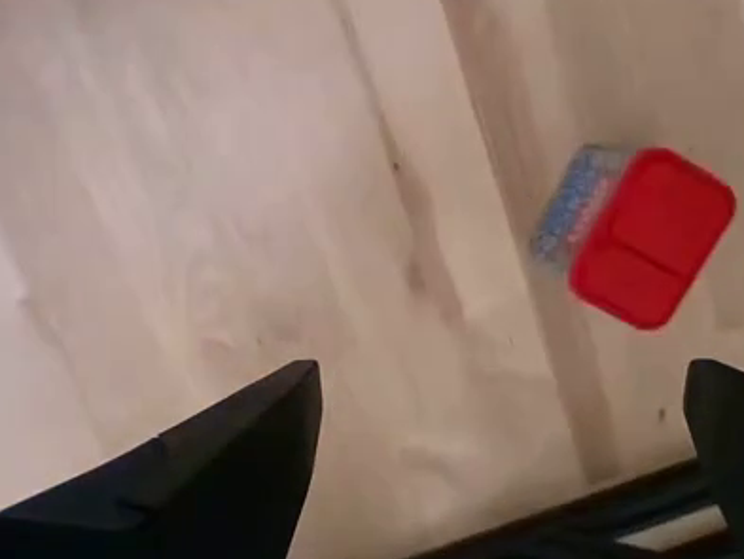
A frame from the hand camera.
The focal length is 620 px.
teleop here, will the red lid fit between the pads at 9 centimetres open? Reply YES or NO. YES
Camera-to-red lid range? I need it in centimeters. 23.3 centimetres
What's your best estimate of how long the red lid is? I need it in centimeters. 6.4 centimetres
